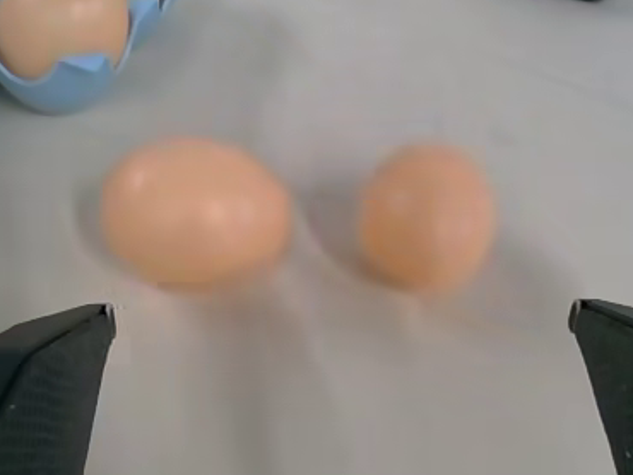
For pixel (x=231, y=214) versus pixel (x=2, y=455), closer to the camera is pixel (x=2, y=455).
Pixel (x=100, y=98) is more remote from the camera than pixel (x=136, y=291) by 2.4 inches.
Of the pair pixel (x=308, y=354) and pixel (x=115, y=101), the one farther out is pixel (x=115, y=101).
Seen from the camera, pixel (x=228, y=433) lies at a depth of 6.6 inches.
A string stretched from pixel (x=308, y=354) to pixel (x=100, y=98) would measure 5.3 inches.
